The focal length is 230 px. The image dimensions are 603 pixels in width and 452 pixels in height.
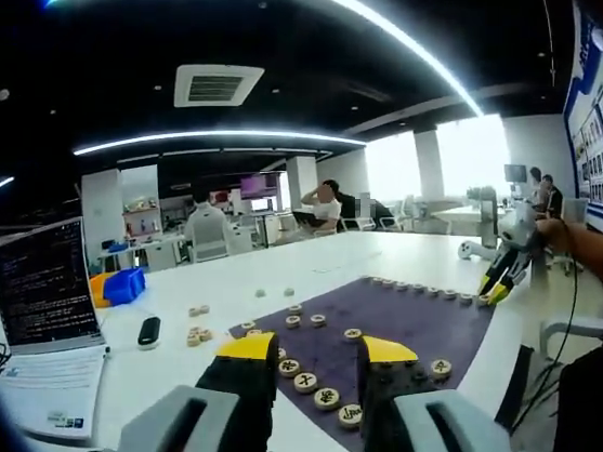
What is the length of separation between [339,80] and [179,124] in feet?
8.587

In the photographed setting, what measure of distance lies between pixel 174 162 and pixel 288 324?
605.8cm

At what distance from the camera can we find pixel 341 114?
4.089 metres

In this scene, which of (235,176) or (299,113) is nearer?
(299,113)

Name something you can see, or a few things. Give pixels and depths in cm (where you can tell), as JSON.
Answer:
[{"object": "black mouse", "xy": [149, 331], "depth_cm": 34.3}, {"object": "blue bin", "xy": [123, 284], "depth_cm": 54.5}, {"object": "laptop", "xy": [46, 281]}]

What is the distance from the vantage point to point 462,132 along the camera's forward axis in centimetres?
369.9

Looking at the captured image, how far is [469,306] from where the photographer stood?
0.327m

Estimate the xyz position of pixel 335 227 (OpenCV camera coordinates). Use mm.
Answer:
(411, 20, 2783)

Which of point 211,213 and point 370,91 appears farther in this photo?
point 370,91

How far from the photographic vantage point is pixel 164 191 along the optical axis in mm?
5129

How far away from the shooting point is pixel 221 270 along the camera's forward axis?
86.5 cm

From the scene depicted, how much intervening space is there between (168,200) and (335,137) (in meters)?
4.489

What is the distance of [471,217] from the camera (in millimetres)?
1970

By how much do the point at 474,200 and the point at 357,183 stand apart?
12.361 ft

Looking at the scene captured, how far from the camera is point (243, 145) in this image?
17.305 feet

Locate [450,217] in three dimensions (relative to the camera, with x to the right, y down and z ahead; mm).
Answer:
(1677, -107, 2183)

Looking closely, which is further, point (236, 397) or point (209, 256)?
point (209, 256)

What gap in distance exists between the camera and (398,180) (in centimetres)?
518.2
